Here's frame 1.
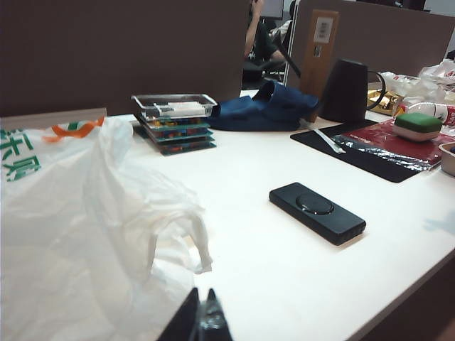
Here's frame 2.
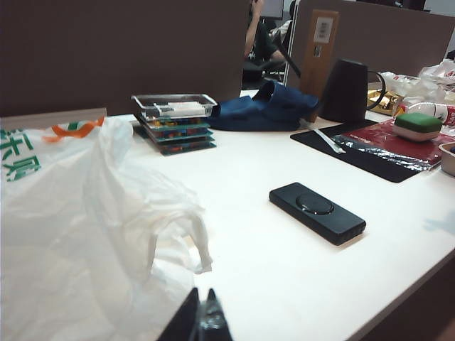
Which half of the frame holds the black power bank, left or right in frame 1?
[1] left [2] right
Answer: [2] right
